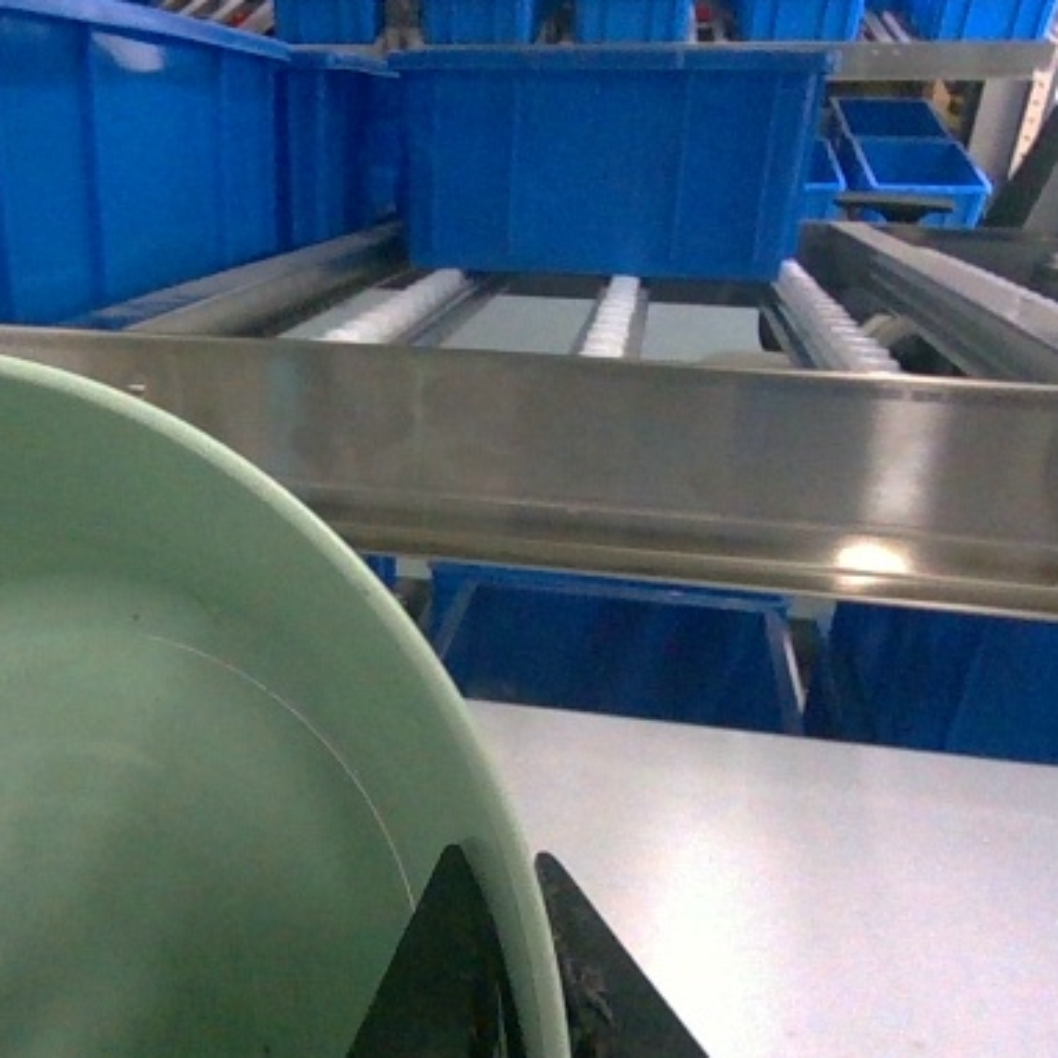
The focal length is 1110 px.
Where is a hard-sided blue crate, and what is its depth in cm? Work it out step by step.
Pixel: (738, 643)
Endpoints: (430, 625), (790, 667)
Apparent size = √((790 − 430)² + (667 − 625)²) = 362 px
Actual size ≈ 37.1 cm
Distance from the camera = focal length × actual size / apparent size = 1110 × 37.1 / 362 = 113.8 cm
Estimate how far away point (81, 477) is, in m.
0.09
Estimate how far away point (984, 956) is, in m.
0.44
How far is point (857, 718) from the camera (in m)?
0.97
